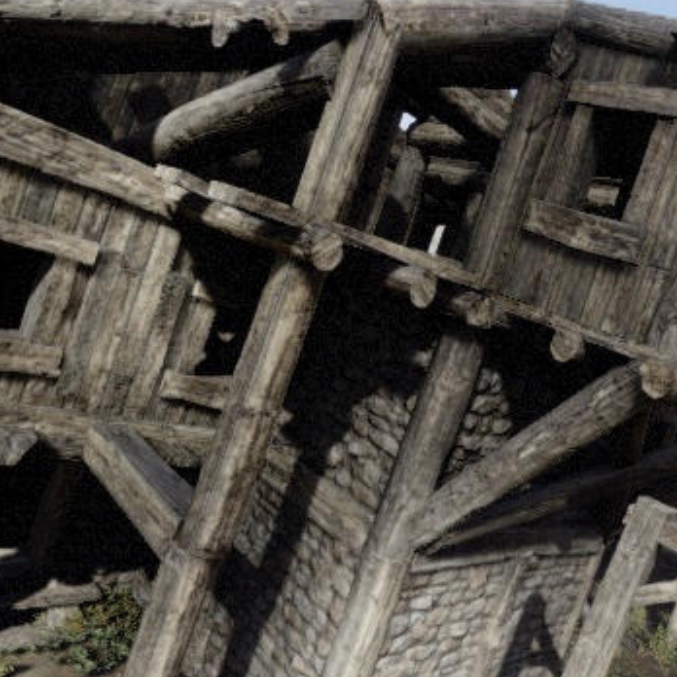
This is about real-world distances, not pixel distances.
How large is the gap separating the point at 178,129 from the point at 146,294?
1.71 m

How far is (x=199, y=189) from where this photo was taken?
6015 millimetres

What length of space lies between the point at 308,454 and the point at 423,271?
3.43 metres

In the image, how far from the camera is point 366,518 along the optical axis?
6820mm

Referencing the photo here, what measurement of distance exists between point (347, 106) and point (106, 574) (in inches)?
333

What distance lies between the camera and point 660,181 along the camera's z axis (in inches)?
206

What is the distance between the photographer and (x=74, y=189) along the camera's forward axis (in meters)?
6.54

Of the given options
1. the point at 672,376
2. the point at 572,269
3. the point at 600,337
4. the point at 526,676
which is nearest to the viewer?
the point at 672,376

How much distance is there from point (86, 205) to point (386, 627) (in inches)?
210

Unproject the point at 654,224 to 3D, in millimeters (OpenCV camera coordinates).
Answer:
(2801, -1007, 5221)

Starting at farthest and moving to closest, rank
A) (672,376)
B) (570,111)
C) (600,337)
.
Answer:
(570,111), (600,337), (672,376)

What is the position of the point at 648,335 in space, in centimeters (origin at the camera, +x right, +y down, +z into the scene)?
(267, -3, 501)

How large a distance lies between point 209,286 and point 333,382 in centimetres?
182

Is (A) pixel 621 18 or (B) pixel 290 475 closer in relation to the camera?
(A) pixel 621 18

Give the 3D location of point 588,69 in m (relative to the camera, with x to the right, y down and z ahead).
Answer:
(2.51, -2.66, 6.11)

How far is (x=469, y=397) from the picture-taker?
6.61m

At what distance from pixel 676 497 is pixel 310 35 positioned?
7.95 m

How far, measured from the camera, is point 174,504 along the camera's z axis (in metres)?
5.66

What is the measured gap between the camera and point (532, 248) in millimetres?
6174

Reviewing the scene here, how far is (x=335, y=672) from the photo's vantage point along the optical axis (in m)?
6.66

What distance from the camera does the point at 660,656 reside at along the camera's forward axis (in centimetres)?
1115

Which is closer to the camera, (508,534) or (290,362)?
(290,362)

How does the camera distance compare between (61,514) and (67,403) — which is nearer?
(67,403)
